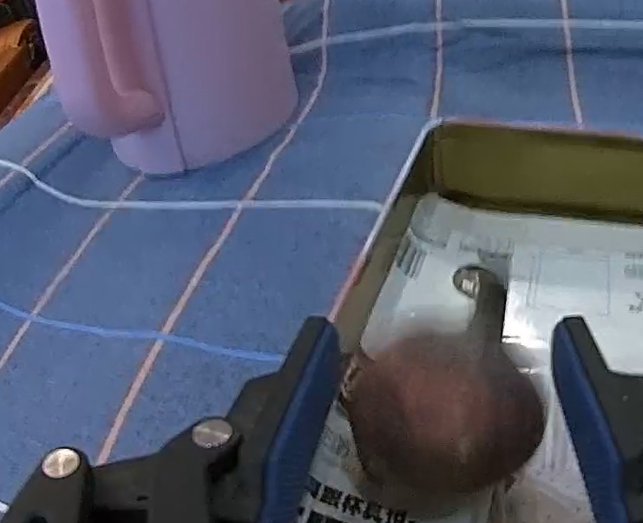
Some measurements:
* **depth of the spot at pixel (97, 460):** 6.7 in
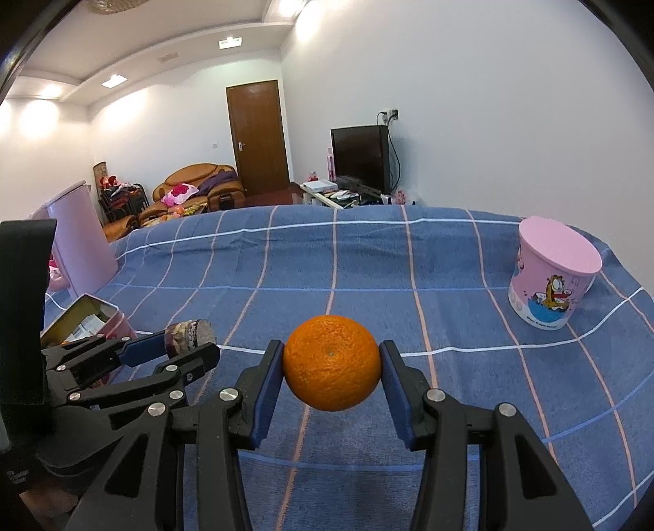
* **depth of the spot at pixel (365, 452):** 4.9 in
